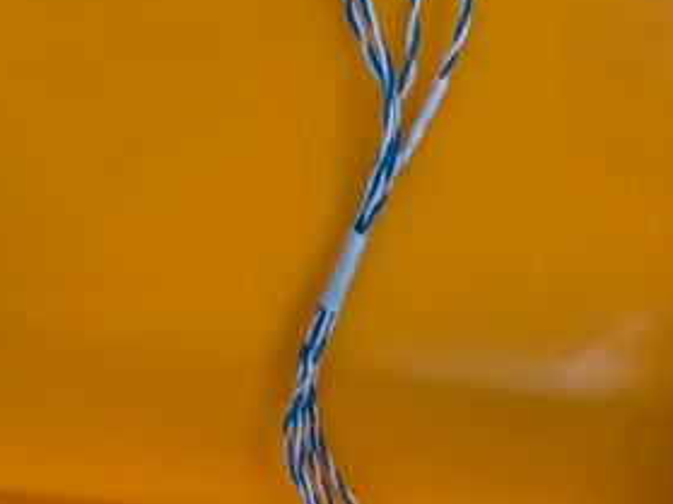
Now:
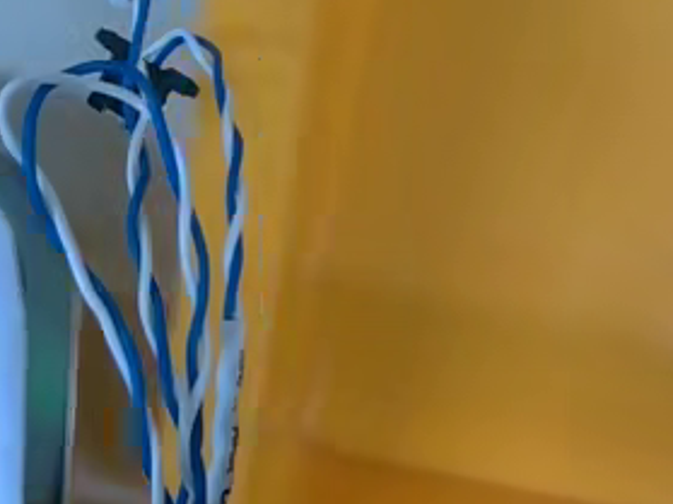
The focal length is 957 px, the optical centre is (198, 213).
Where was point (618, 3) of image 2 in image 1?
out of view
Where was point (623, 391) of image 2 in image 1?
out of view
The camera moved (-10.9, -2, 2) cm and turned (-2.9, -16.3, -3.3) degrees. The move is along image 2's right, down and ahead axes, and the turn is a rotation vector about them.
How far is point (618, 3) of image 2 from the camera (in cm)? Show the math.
Match in image 1: out of view, so can't triangulate
Depth by eye ≈ 18.1 cm
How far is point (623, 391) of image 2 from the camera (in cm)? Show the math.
Match in image 1: out of view, so can't triangulate
Depth by eye ≈ 21.9 cm
